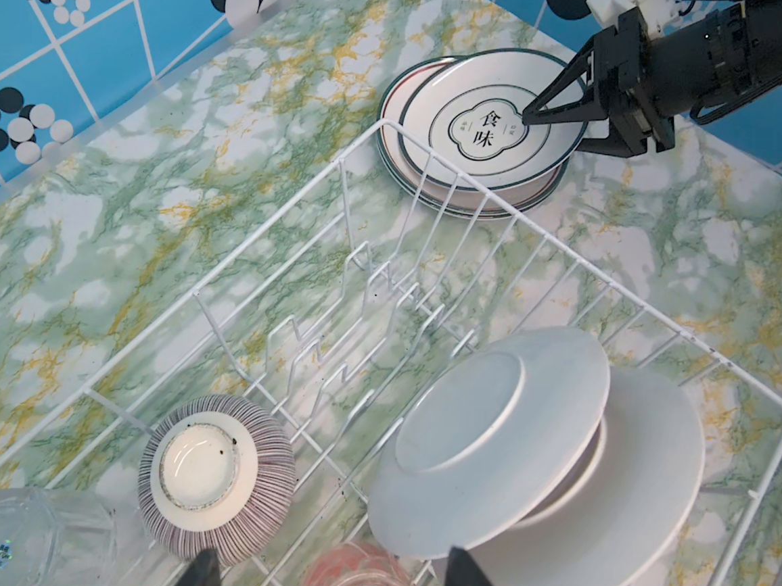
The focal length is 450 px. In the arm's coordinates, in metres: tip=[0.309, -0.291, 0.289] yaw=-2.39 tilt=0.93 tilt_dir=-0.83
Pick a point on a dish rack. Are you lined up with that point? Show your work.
Dish rack: at (362, 288)
Where the gripper would land if lowered straight down: (319, 560)
Error right in the image ≈ 0.039 m
Error up in the image ≈ 0.215 m
Image right, in the arm's axes = (cos(yaw), sin(yaw)) = (cos(-2.39), sin(-2.39)) = (-0.731, -0.683)
Image up, in the arm's axes = (-sin(yaw), cos(yaw)) = (0.683, -0.731)
Move = error right · image right + error up · image up = 0.039 · (-0.731, -0.683) + 0.215 · (0.683, -0.731) = (0.118, -0.184) m
New position = tip + move = (0.309, -0.291) + (0.118, -0.184) = (0.427, -0.475) m
Distance to move = √(0.118² + (-0.184)²) = 0.219 m
Lined up (within 0.02 m)? 0.219 ≥ 0.02, so no
